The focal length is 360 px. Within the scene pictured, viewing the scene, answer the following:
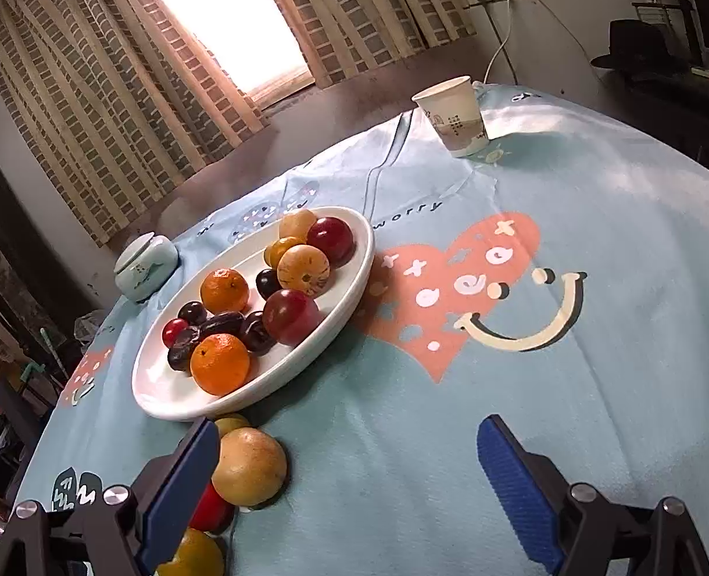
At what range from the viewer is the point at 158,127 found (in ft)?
3.006

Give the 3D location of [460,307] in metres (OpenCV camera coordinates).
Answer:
(0.064, 0.011, 0.211)

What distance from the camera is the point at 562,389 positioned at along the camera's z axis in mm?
138

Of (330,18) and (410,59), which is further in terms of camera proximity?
(410,59)

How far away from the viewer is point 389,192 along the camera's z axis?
1.260 feet

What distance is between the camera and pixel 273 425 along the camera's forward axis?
0.209 metres

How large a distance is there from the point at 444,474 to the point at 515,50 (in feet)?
3.876

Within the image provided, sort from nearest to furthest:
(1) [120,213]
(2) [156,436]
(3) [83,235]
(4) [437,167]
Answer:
(2) [156,436], (4) [437,167], (1) [120,213], (3) [83,235]

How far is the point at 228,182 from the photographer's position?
3.841 ft

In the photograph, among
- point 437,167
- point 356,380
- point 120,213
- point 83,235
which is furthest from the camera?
point 83,235

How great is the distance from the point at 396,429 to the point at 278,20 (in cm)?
116.0

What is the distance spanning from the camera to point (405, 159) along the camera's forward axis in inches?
17.84

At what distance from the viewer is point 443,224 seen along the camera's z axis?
0.288 m

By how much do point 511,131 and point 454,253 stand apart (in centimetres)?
21.6

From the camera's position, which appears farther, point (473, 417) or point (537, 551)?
point (473, 417)

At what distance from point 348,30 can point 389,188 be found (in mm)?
683

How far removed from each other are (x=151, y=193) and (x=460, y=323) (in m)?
1.302

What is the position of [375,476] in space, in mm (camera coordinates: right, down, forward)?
(10, 89, 154)

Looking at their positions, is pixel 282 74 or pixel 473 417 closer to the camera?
pixel 473 417

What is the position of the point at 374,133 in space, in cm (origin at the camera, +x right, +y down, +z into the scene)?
(3.4, -26.6, 57.7)

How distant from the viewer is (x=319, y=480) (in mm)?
165

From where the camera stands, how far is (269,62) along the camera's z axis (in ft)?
3.096

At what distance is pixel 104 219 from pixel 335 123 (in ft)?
3.136
